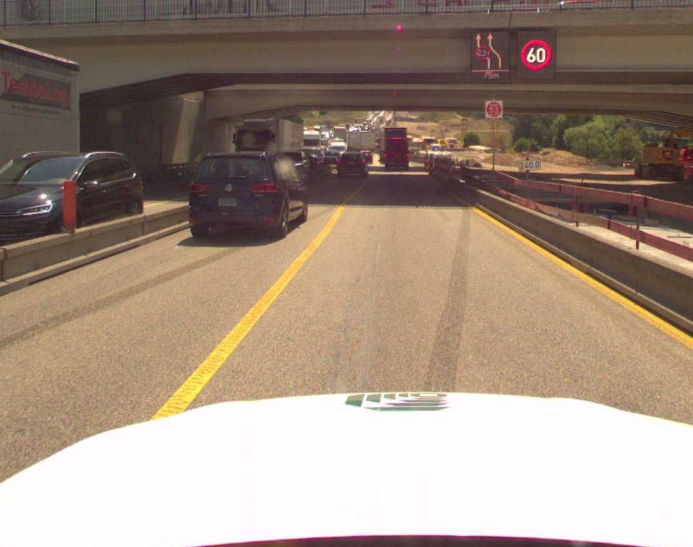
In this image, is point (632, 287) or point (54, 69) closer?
point (632, 287)

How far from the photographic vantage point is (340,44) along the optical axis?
23.5 metres

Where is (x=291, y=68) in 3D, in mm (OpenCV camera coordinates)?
(-2177, -8112, 24388)

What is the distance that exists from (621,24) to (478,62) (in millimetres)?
4825

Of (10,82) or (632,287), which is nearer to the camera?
(632,287)

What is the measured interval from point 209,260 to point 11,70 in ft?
24.3

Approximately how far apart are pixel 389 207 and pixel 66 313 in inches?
508

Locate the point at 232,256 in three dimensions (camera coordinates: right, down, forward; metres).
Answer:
(-1.74, -0.29, 9.99)

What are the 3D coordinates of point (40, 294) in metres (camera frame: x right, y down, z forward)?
(-3.41, 0.19, 7.44)

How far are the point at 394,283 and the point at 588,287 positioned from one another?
2.30m

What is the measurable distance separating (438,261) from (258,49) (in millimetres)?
18382

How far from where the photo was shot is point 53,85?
1509cm

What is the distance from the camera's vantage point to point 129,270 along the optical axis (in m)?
8.81

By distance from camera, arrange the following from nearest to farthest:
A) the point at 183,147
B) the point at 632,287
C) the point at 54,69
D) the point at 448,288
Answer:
the point at 632,287 → the point at 448,288 → the point at 54,69 → the point at 183,147

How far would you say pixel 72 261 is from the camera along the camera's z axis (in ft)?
29.2

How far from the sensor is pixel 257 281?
26.3 ft

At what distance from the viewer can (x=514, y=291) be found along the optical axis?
7.17m

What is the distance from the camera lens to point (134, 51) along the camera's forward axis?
2639 centimetres

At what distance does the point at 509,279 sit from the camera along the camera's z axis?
7.87m

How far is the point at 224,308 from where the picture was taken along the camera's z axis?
6.58 meters

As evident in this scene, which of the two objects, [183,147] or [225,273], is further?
[183,147]

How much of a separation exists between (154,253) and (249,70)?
54.3 feet

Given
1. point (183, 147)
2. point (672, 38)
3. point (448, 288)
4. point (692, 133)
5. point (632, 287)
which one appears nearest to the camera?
point (632, 287)
